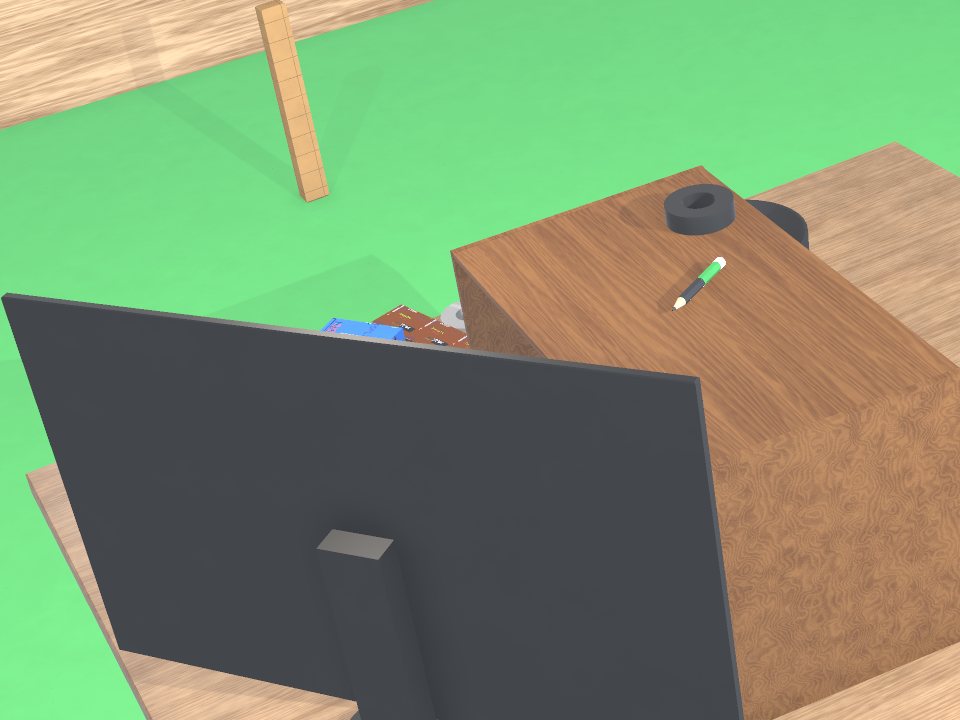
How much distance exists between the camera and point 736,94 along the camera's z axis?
15.117 feet

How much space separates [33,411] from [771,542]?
256.8 cm

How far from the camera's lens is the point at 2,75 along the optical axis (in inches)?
200.56

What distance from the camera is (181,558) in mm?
1658

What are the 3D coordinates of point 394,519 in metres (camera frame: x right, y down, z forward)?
(-0.064, 0.120, 1.515)

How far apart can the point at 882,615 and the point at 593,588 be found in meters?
0.348

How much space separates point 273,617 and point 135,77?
376.6cm

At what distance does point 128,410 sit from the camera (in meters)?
1.586

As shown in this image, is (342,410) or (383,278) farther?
(383,278)

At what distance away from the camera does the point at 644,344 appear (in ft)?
5.630

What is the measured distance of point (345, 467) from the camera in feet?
4.948

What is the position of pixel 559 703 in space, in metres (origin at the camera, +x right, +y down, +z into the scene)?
(0.061, 0.264, 1.544)

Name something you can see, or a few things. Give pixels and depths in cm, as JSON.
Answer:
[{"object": "pencil", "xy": [699, 282], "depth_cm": 177.2}]

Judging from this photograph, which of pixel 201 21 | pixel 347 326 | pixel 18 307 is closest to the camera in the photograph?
pixel 18 307

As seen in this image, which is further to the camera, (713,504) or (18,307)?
(18,307)

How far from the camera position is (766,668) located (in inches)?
65.63

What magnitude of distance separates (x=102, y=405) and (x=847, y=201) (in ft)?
3.751

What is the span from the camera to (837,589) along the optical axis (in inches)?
65.24
